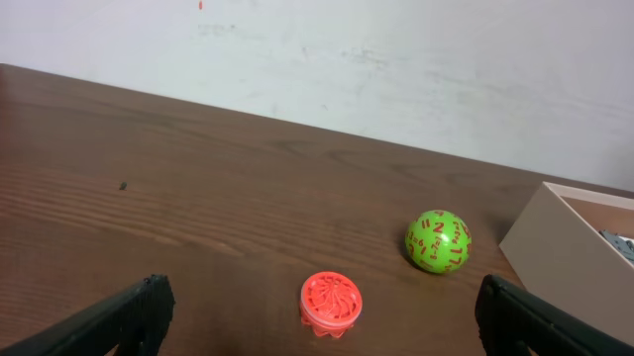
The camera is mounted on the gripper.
If I put my fingers on the left side of the green numbered ball seen at (439, 235), from the camera's view, are they between the green numbered ball seen at (439, 235) and the orange toy seen at (331, 303)?
yes
To slide the green numbered ball seen at (439, 235) toward the centre of the photo, which side of it should you push on, right or left?
right
If the image is revealed gradually from the bottom up, which of the orange toy seen at (331, 303) or the green numbered ball seen at (439, 235) appears last?
the green numbered ball
